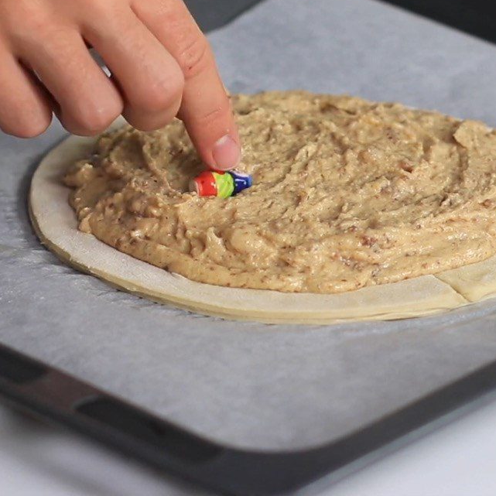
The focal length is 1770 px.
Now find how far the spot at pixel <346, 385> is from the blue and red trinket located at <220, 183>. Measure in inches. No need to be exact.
5 in
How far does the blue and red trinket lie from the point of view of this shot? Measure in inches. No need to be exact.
29 in
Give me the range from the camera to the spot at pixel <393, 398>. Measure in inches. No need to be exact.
25 in
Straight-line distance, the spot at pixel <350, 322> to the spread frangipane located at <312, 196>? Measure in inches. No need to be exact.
3 in
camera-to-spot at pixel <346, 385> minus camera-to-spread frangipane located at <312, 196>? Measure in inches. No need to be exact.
-4 in
